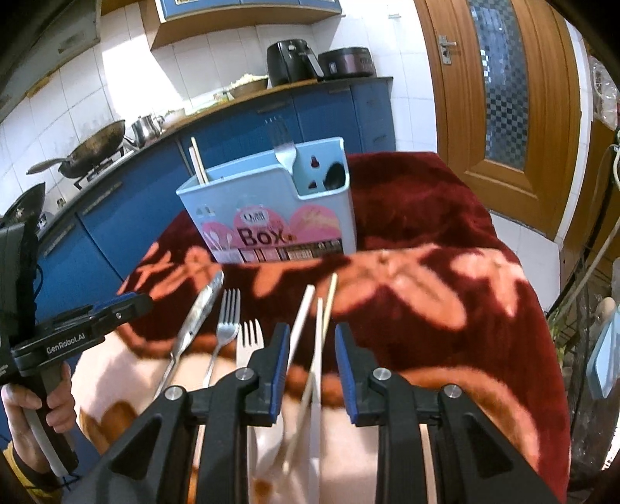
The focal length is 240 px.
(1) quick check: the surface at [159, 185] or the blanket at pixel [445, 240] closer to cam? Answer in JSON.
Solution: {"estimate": "blanket at pixel [445, 240]"}
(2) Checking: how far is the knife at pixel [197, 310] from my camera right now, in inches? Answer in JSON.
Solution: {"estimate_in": 9}
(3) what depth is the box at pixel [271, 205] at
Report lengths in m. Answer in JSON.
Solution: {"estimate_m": 0.22}
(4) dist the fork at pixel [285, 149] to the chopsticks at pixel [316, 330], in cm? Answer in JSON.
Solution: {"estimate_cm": 19}
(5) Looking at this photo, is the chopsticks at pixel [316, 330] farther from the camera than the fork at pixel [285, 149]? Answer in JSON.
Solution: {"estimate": false}
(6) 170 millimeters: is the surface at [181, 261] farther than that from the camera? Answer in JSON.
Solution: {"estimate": true}
